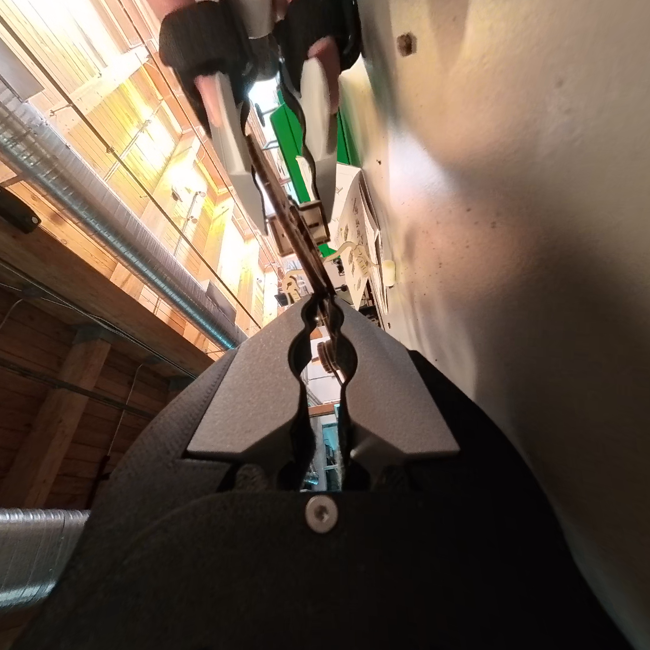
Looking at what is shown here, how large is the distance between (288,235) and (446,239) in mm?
79

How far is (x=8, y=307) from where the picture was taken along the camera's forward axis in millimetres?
2179

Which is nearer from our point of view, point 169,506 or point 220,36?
point 169,506

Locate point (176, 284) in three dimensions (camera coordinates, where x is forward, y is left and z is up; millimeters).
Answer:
(2939, 1583, 441)

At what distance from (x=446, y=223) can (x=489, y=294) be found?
29 millimetres

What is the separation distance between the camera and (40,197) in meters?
2.61

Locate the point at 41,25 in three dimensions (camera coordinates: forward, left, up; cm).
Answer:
(302.1, 309.1, 327.9)

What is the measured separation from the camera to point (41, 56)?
115.80 inches

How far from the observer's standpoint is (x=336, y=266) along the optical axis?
1.331ft

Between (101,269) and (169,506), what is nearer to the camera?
(169,506)

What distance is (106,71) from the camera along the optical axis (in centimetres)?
344.2

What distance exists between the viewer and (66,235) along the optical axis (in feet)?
9.07

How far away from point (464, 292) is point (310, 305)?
0.06m

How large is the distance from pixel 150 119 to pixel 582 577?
6.38 meters

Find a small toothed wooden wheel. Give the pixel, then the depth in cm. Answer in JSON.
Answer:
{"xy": [325, 356], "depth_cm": 14.8}

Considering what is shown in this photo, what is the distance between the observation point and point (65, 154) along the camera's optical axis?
202.0cm

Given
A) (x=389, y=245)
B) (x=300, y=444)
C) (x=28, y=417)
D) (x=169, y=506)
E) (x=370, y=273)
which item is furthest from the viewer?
(x=28, y=417)

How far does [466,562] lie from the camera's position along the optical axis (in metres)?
0.04
